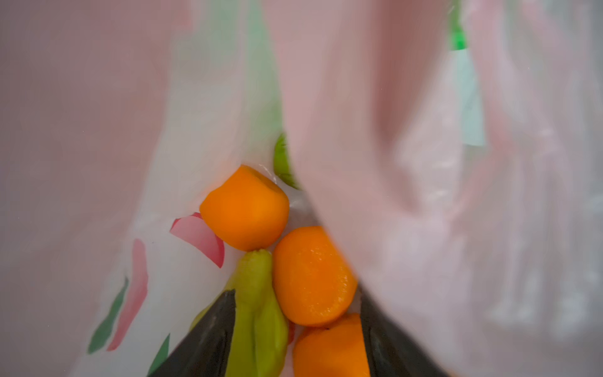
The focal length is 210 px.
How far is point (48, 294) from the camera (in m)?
0.20
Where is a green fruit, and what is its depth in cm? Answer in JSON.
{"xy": [283, 173], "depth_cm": 20.7}
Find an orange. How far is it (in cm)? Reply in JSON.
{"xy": [243, 210], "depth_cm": 16.2}
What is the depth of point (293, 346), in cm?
15.9
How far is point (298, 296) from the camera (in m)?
0.15
